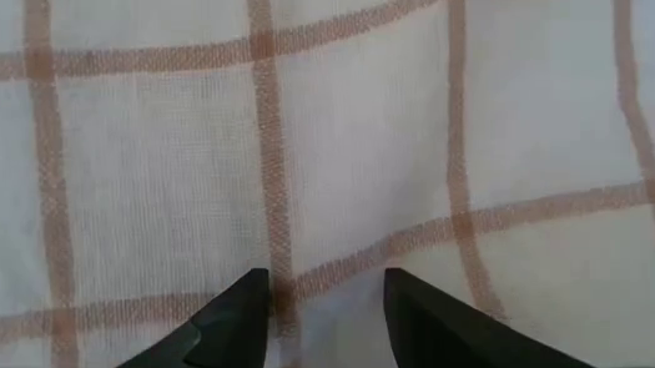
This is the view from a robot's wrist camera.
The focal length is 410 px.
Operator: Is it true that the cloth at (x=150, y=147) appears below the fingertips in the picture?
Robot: No.
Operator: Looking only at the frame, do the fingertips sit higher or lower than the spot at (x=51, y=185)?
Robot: Lower.
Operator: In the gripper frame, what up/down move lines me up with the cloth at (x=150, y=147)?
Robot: Up by 3.8 cm.
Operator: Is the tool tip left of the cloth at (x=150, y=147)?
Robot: No.
